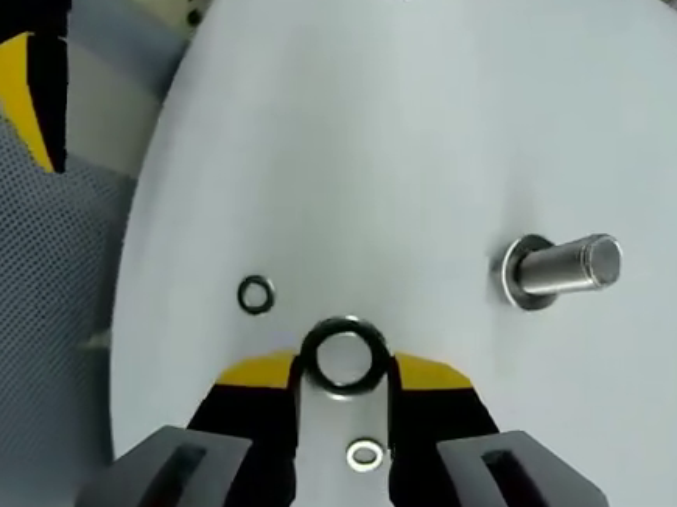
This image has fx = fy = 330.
From the viewpoint of this photo, the large dark washer at (340, 355) is 0.15 m away.
The z-distance from the camera to the bolt at (562, 268) is 0.10 m.
Pixel (438, 280) has a depth from the camera of 0.15 m.
